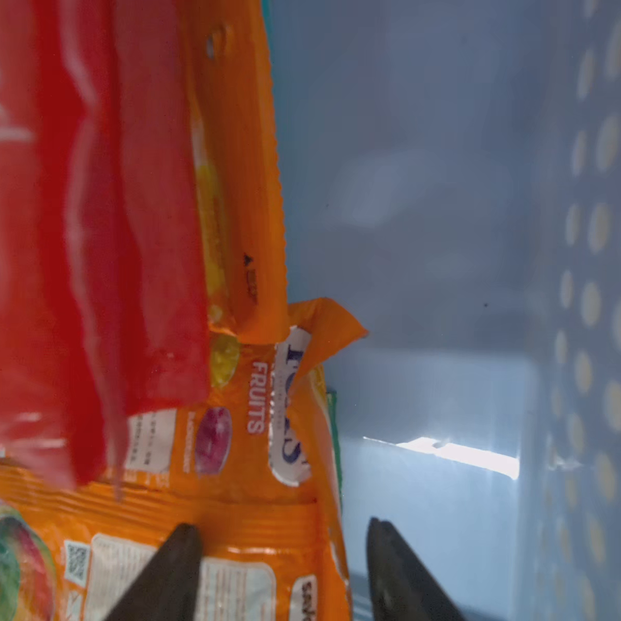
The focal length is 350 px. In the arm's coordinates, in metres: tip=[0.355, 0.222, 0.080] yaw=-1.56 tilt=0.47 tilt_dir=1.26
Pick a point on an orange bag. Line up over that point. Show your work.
Orange bag: pixel (59, 548)
Spot straight below the gripper: (350, 413)
Gap right in the picture: about -0.071 m
Gap up in the picture: about -0.020 m
Picture right, in the arm's axes = (cos(yaw), sin(yaw)) = (cos(-1.56), sin(-1.56)) = (0.011, -1.000)
Picture up, in the arm's axes = (-sin(yaw), cos(yaw)) = (1.000, 0.011)
Move = gap right * picture right + gap up * picture up = -0.071 * (0.011, -1.000) + (-0.020) * (1.000, 0.011) = (-0.021, 0.071) m
Goal = tip + move = (0.355, 0.222) + (-0.021, 0.071) = (0.334, 0.293) m
Distance to move = sqrt((-0.021)^2 + 0.071^2) = 0.074 m
Lined up to begin with (within 0.02 m)? 0.074 >= 0.02, so no
